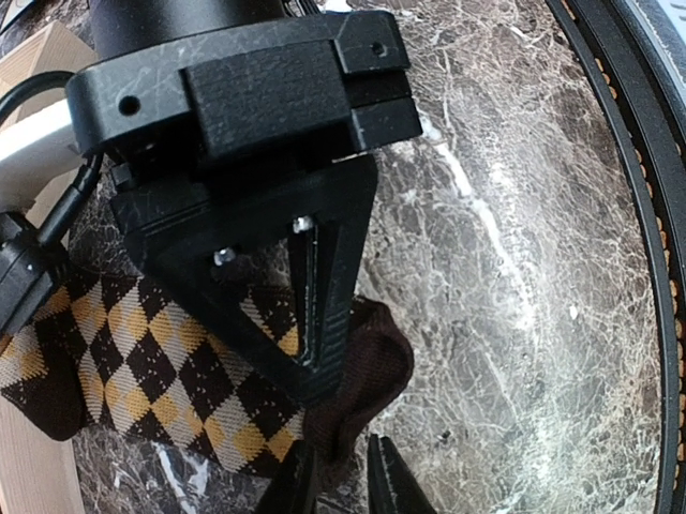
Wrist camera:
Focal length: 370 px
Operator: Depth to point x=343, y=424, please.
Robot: 4.7 in
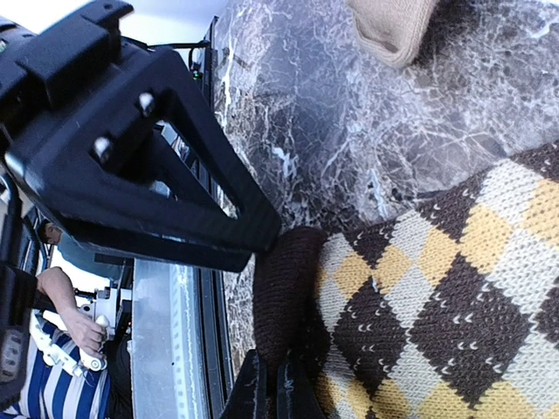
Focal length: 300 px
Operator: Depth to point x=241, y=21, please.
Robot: 10.8 in
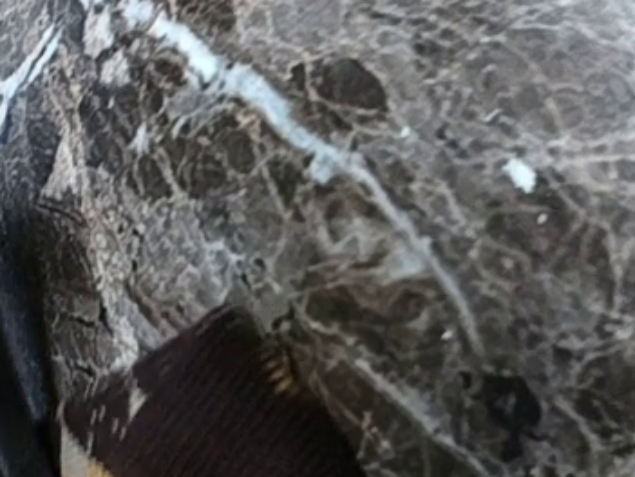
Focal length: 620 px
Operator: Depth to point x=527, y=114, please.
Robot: 3.3 in
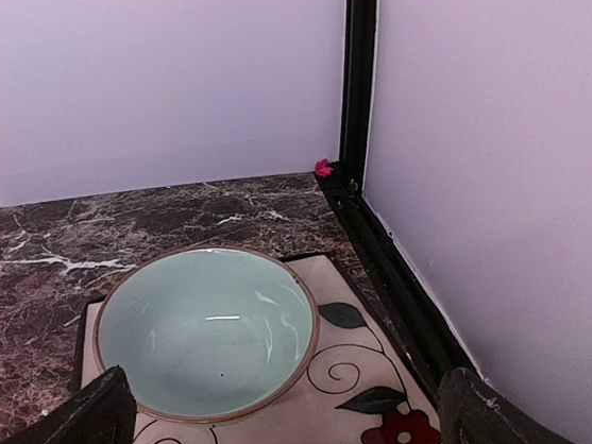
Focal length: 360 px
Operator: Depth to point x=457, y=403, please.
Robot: 3.4 in
